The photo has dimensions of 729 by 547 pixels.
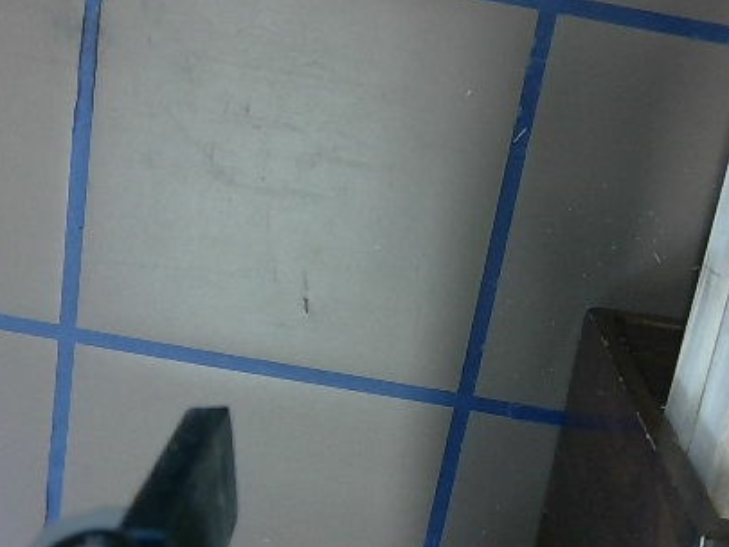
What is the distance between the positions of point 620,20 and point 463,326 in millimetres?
191

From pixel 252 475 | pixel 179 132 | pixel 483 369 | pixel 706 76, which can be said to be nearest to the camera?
pixel 706 76

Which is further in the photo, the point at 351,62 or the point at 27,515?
the point at 27,515

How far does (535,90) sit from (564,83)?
0.016 m

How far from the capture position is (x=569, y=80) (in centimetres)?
43.8

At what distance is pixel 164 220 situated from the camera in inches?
19.01

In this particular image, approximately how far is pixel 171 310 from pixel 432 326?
0.152 m

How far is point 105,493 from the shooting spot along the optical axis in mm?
546

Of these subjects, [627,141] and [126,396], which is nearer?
[627,141]

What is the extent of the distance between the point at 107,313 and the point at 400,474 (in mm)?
199

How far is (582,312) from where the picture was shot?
1.578ft

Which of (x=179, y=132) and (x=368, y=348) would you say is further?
(x=368, y=348)

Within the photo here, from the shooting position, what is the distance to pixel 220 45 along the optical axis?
1.469 feet

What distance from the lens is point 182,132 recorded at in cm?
46.5

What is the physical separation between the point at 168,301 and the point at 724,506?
1.045 ft

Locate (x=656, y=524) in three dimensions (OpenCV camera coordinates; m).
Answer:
(0.114, 0.098, 0.329)

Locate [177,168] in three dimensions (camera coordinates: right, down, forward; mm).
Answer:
(-103, -59, 472)

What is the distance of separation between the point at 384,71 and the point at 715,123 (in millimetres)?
182

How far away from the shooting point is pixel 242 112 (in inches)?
18.05

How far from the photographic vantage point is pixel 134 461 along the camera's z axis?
0.537 m

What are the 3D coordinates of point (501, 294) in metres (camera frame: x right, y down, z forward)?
(0.078, 0.012, 0.481)

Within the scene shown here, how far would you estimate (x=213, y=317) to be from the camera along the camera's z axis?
50.0 centimetres

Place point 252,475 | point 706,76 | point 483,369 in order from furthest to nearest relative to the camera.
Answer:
point 252,475 > point 483,369 > point 706,76
